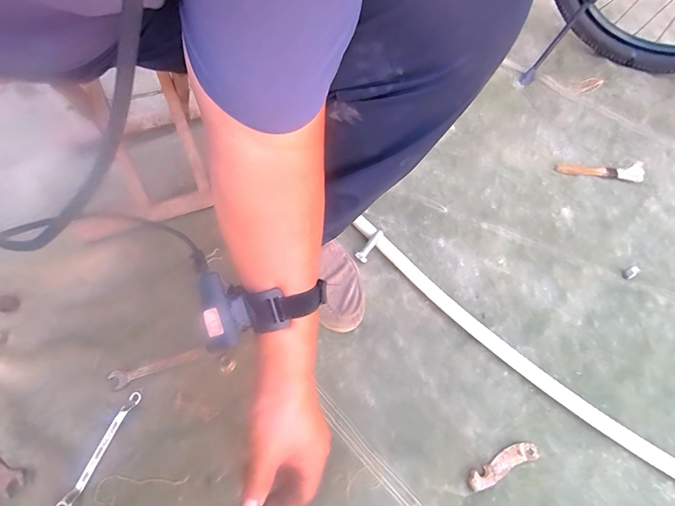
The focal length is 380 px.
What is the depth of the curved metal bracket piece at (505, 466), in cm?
46.6
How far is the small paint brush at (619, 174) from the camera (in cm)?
73.6
